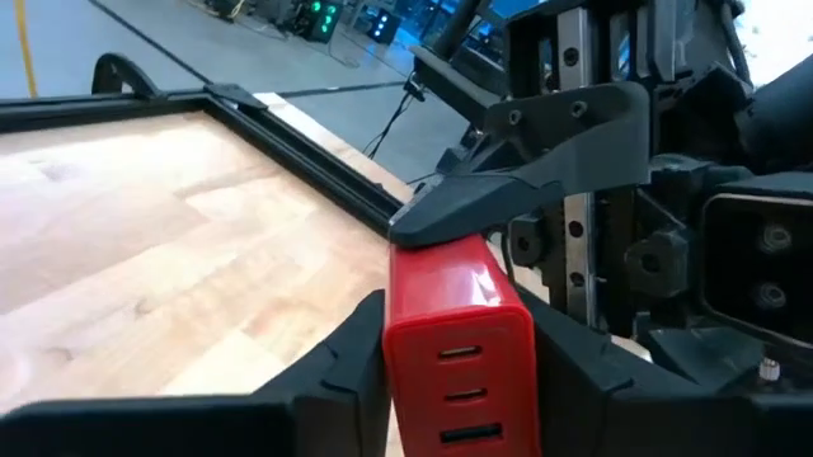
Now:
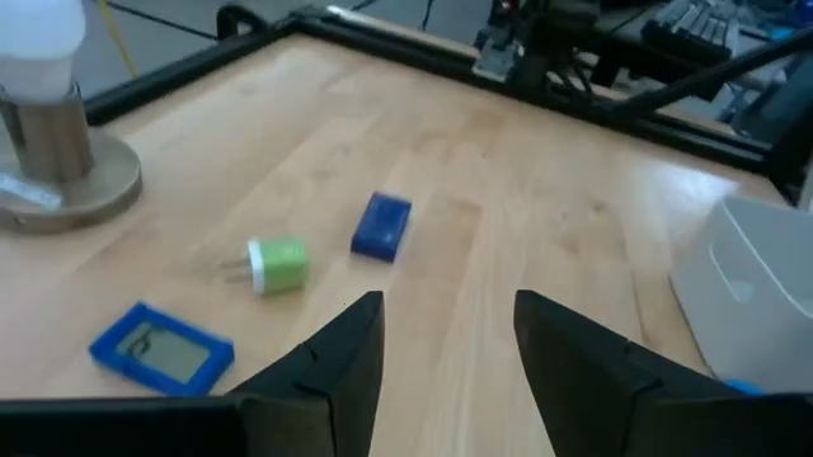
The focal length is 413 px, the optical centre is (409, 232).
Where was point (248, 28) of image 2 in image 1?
[130, 89]
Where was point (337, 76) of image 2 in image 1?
[213, 184]
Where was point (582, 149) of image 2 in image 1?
hidden
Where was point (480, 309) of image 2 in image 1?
out of view
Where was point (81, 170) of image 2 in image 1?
out of view
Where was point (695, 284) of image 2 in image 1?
out of view
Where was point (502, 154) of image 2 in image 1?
hidden
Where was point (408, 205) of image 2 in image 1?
out of view
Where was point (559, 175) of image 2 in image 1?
hidden
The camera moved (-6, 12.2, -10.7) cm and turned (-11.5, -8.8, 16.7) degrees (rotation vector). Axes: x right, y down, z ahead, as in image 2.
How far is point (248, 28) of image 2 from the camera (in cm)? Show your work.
Same point in image 1: (130, 89)
Lens distortion: small
Without the rotation = (130, 89) rotated by (11.5, 8.8, -16.7) degrees = (159, 87)
Parallax in x = 159 − 248 = -89 px
Pixels from centre = 159 − 409 = -250 px
Depth = (focal length × move right − pixels from centre × move ahead) / parallax = (413 × (-6) − (-250) × (-10.7)) / (-89) = (-2478 − 2675) / (-89) = -5153 / (-89) = 57.9 cm
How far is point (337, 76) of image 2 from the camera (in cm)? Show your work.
Same point in image 1: (213, 184)
Lens distortion: small
Without the rotation = (213, 184) rotated by (11.5, 8.8, -16.7) degrees = (264, 152)
Parallax in y = 152 − 76 = 76 px
Pixels from centre = 152 − 232 = -80 px
Depth = (focal length × move down − pixels from centre × move ahead) / parallax = (413 × 12.2 − (-80) × (-10.7)) / 76 = (5038.6 − 856) / 76 = 4182.6 / 76 = 55.0 cm
